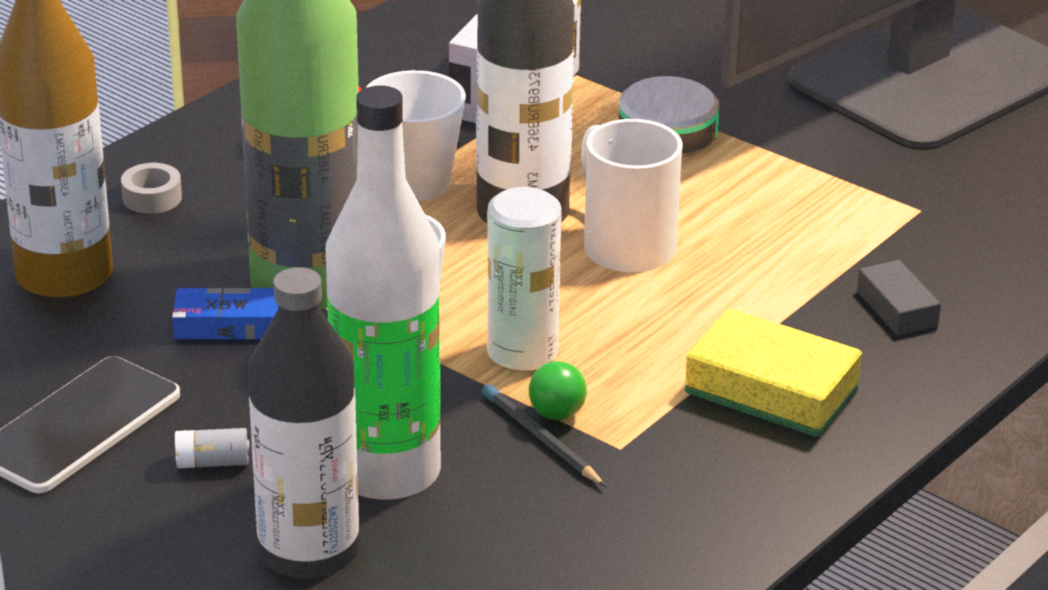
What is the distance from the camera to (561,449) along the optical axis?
1891 mm

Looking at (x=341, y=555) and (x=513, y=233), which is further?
(x=513, y=233)

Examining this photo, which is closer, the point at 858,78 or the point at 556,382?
the point at 556,382

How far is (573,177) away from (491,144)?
0.13 meters

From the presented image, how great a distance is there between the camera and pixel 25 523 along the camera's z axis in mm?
1828

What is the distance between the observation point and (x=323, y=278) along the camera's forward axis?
2033 millimetres

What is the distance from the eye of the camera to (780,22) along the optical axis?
2.17 meters

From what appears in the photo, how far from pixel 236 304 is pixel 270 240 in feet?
0.18

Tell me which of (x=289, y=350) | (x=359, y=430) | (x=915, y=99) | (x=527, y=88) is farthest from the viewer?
(x=915, y=99)

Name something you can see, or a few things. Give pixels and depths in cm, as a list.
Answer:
- bottle (303, 436): 171.8 cm

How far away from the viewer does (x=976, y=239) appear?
2.14 m

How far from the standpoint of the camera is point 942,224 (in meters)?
2.16

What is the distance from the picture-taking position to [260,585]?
1.78m

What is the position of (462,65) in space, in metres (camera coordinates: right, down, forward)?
(-0.052, -0.195, 2.259)

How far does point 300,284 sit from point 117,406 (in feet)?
0.98

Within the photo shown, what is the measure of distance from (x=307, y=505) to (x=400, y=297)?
150mm

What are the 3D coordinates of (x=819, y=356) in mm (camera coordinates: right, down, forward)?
(216, 45, 1943)

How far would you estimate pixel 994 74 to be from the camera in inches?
92.46
